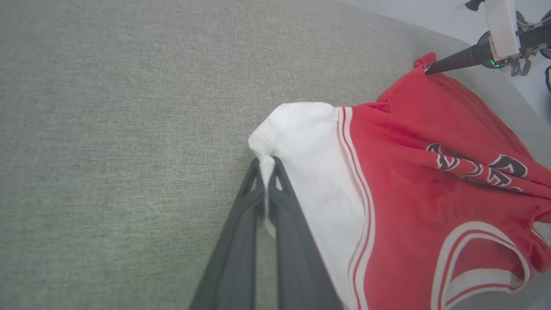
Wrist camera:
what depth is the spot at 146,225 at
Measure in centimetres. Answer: roughly 13.1cm
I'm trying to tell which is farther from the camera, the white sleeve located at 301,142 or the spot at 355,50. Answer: the spot at 355,50
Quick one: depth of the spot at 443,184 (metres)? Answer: roughly 0.205m
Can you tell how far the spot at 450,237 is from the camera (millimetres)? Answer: roughly 186mm
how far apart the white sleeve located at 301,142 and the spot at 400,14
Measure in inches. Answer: roughly 26.7in
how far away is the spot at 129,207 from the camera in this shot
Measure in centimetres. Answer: roughly 13.2cm
